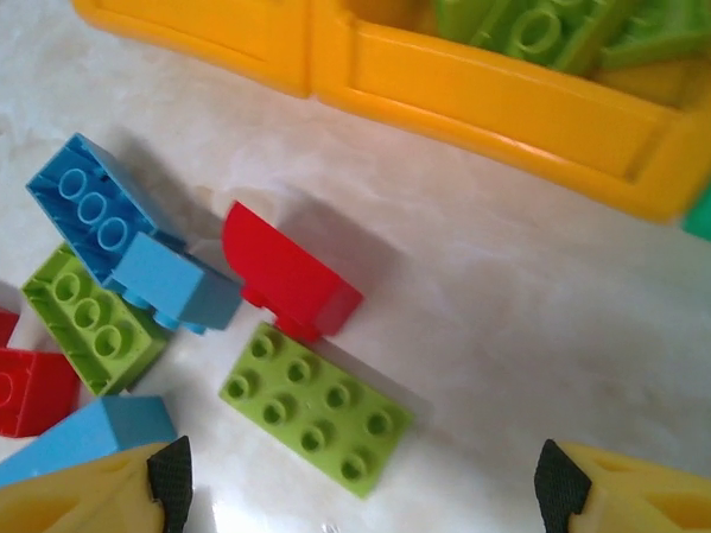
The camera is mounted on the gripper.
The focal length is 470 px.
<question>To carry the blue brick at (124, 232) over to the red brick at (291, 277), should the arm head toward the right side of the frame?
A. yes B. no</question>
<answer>A.</answer>
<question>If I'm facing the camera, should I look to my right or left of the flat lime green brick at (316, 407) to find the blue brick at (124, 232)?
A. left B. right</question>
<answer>B.</answer>
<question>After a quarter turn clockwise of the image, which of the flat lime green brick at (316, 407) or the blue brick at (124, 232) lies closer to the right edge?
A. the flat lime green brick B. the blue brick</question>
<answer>B.</answer>
